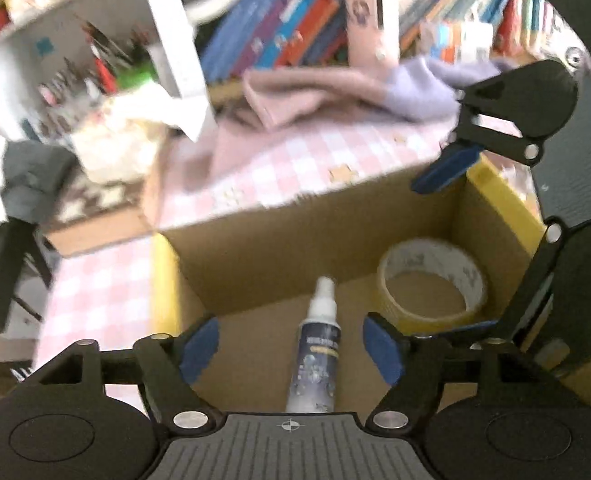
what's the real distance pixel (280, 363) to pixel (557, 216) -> Just about 22 centimeters.
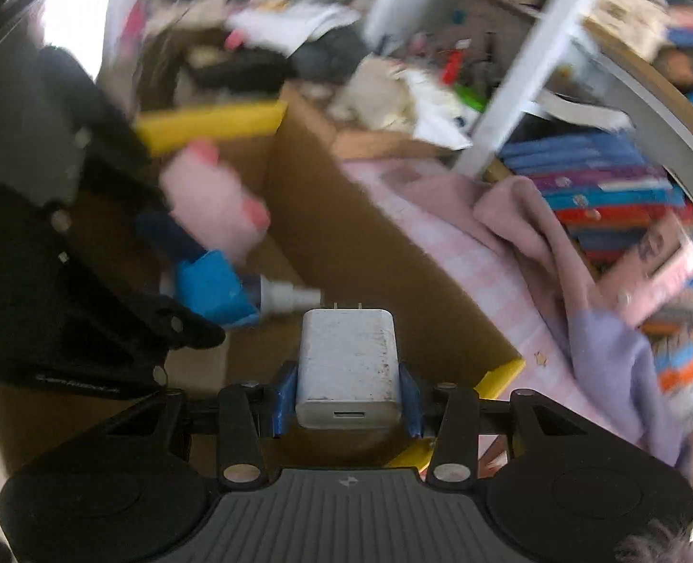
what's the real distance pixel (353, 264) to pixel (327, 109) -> Just about 28 centimeters.
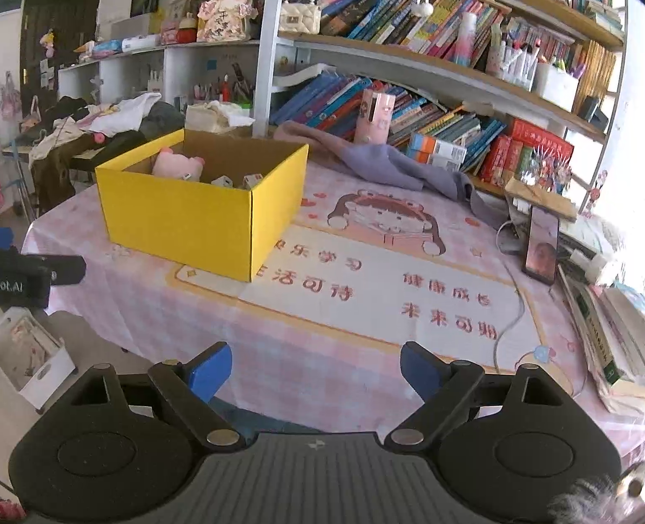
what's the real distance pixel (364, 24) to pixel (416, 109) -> Just about 28 centimeters.
